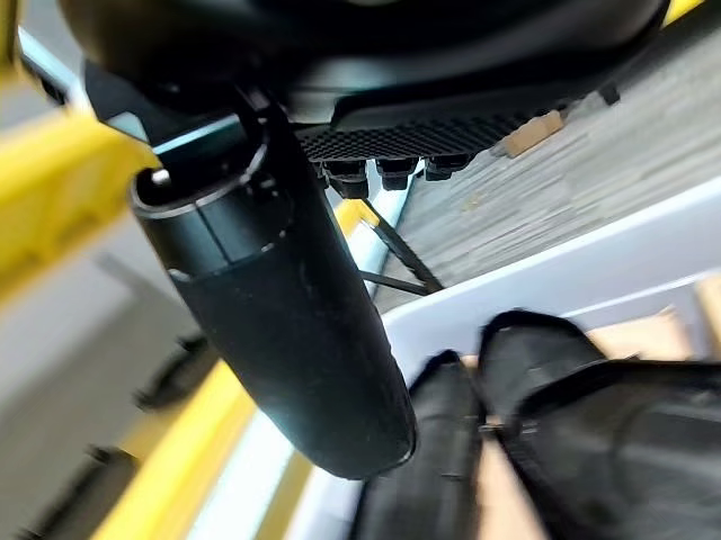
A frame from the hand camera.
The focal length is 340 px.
Could you tell me how far apart the spot at (344,448) and the spot at (96,91) really are? (in centimeters) Number only.
9.4

Is the spot at (344,448) nearer to the point the photo was taken from than the spot at (279,105)? Write 1 for yes and 0 for no.
0

Camera-to-spot at (96,91) range? (in centimeters) Number only.
5.4

How far into the scene is the spot at (395,416), counting from the camera? (in centimeters) Number only.
9.8

